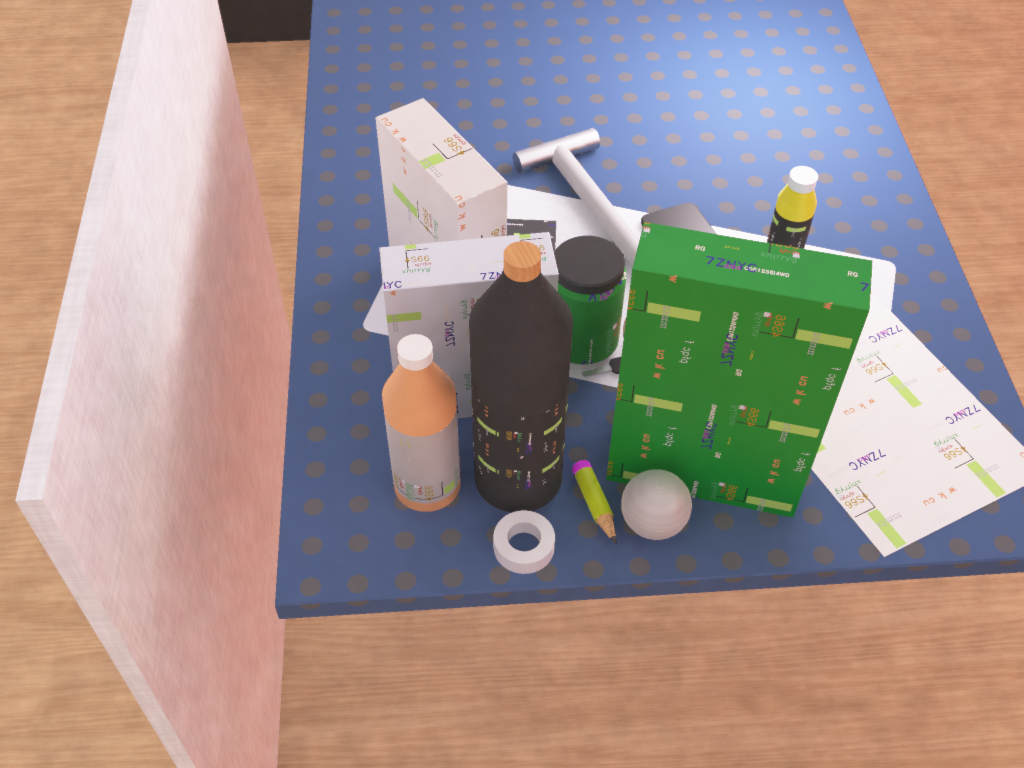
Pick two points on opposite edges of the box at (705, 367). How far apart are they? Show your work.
Actual span ≈ 18.5 cm
Opposite edges: (622, 353), (839, 390)
Apparent span = √((839 - 622)² + (390 - 353)²) = 220 px
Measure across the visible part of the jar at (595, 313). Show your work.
Actual span ≈ 13.7 cm
Opposite edges: (587, 235), (600, 360)
Apparent span = √((600 - 587)² + (360 - 235)²) = 126 px
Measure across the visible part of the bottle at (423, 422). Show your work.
Actual span ≈ 6.4 cm
Opposite edges: (386, 425), (456, 420)
Apparent span = √((456 - 386)² + (425 - 420)²) = 70 px
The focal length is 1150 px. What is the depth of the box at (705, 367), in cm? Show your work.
Distance = focal length · actual span / apparent span = 1150 · 18.5 / 220 = 96.7 cm
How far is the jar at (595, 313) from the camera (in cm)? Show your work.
Distance = focal length · actual span / apparent span = 1150 · 13.7 / 126 = 125.0 cm
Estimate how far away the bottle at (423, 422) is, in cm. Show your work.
Distance = focal length · actual span / apparent span = 1150 · 6.4 / 70 = 105.1 cm
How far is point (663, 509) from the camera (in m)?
1.06
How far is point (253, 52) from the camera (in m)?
3.08
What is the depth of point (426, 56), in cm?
158.7
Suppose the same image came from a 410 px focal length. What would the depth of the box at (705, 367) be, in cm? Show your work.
Distance = focal length · actual span / apparent span = 410 · 18.5 / 220 = 34.5 cm
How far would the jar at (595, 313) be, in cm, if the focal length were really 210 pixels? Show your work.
Distance = focal length · actual span / apparent span = 210 · 13.7 / 126 = 22.8 cm
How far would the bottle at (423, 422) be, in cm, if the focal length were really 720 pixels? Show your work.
Distance = focal length · actual span / apparent span = 720 · 6.4 / 70 = 65.8 cm
